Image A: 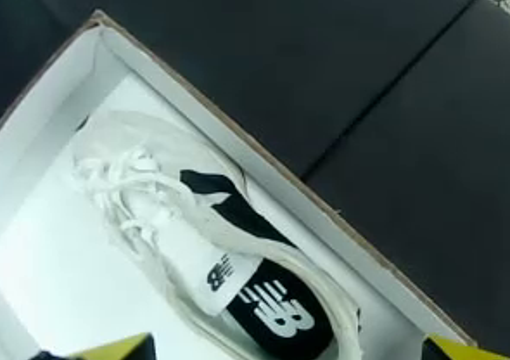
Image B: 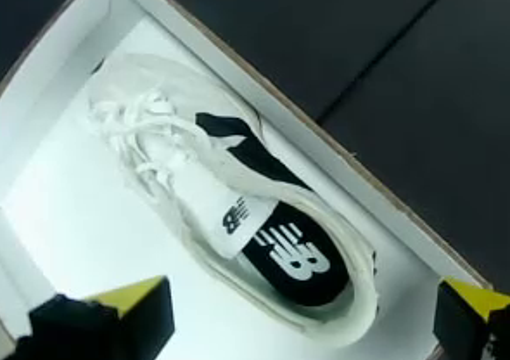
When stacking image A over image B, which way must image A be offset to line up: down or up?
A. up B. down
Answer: A. up
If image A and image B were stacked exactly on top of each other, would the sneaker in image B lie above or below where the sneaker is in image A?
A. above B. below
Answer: A. above
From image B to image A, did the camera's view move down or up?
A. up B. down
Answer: A. up
